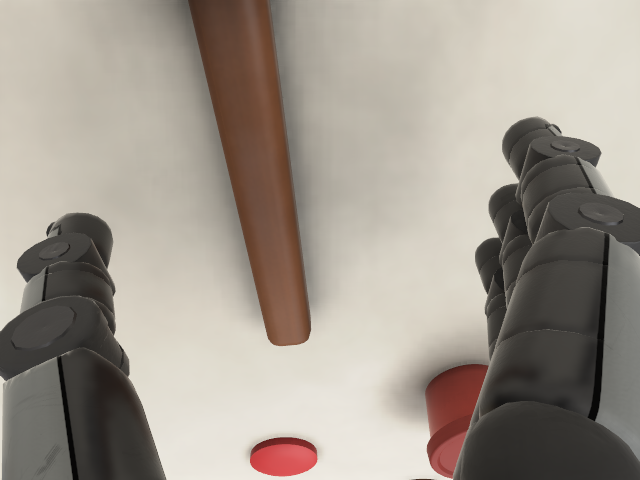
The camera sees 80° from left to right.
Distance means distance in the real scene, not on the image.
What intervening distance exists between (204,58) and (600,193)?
12.2 centimetres

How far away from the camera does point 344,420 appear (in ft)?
1.033

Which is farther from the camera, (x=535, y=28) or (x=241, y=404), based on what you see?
(x=241, y=404)

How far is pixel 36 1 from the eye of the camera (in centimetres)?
13.7

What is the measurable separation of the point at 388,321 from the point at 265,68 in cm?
17.3

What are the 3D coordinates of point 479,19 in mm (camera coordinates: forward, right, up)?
(147, 62, 86)

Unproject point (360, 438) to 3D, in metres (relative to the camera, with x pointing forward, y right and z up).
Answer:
(0.334, 0.036, -0.175)

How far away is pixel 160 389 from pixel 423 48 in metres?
0.274

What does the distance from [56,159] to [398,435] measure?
325mm

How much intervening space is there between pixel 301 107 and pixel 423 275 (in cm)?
12.1

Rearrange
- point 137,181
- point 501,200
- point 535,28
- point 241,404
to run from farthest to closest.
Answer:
1. point 241,404
2. point 137,181
3. point 535,28
4. point 501,200

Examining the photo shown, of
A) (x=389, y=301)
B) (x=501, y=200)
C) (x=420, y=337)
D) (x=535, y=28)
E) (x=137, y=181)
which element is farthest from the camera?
(x=420, y=337)

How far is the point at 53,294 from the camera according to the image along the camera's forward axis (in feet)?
0.307

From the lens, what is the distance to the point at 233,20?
0.397ft

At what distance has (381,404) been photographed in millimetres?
304

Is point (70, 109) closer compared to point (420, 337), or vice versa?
point (70, 109)

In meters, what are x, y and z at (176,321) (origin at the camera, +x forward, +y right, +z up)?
(0.236, -0.089, -0.051)

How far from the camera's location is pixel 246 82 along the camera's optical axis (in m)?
0.132

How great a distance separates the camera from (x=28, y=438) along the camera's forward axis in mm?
64

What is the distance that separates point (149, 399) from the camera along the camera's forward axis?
0.283 m

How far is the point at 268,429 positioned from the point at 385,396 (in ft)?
0.337

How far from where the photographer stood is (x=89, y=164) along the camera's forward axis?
6.84 inches

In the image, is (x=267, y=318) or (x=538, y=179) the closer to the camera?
(x=538, y=179)
